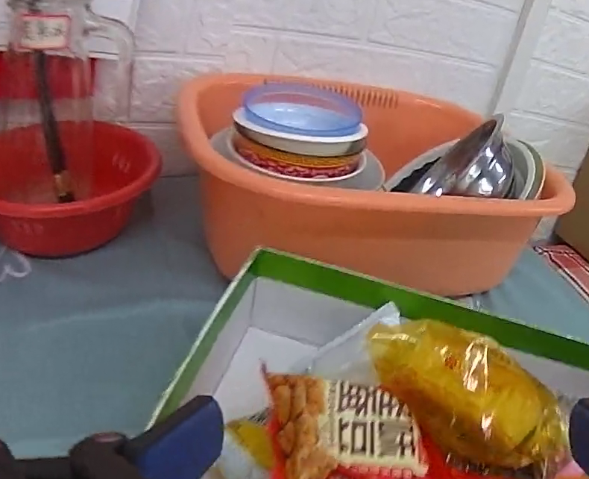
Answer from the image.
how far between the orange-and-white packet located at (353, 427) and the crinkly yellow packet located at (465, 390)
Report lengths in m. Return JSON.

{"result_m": 0.054}

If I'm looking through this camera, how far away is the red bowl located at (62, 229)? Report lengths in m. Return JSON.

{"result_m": 0.403}

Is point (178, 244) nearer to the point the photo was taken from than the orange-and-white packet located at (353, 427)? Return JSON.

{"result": false}

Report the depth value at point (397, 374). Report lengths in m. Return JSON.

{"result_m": 0.253}

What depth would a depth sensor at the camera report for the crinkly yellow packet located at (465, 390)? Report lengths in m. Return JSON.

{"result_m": 0.237}

